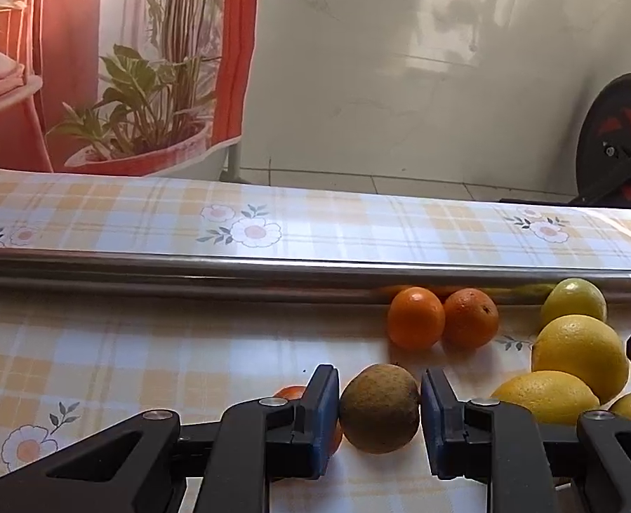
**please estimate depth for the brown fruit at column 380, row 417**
approximately 5.2 inches

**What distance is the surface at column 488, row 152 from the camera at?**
approximately 60.5 inches

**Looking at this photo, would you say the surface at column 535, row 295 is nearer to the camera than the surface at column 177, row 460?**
no

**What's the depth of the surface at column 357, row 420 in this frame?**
approximately 5.3 inches

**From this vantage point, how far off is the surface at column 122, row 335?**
approximately 11.7 inches

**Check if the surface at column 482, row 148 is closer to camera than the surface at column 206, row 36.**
no

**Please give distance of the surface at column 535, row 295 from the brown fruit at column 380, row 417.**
approximately 10.1 inches

